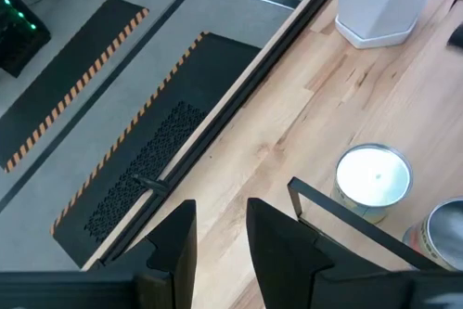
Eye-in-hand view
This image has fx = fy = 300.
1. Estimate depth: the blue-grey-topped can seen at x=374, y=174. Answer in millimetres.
300 mm
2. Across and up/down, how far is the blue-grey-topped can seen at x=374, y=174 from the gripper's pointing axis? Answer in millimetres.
right by 171 mm; down by 61 mm
